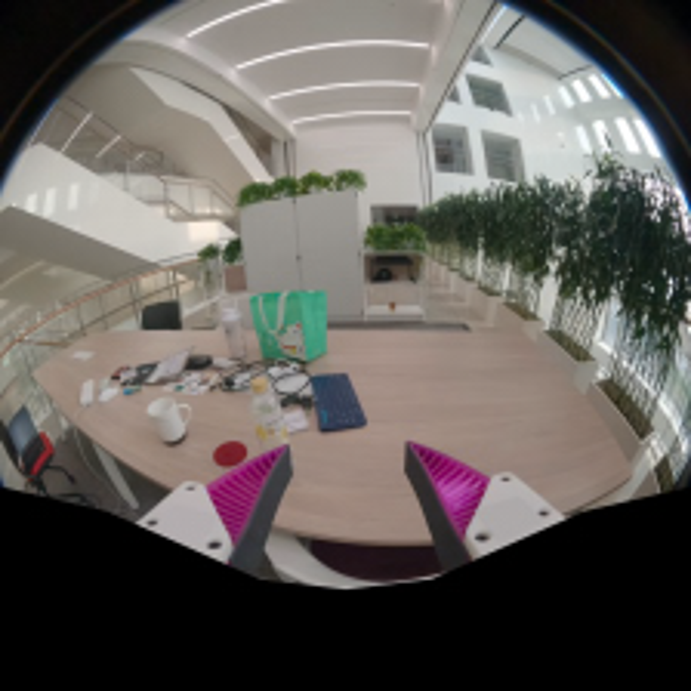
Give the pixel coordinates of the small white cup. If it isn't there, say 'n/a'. column 171, row 421
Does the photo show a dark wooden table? nope
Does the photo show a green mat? nope
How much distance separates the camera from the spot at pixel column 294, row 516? 0.416 metres
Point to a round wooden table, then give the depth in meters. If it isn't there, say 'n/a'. column 464, row 396, 0.734 metres
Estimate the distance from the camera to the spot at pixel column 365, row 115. 6.285 metres
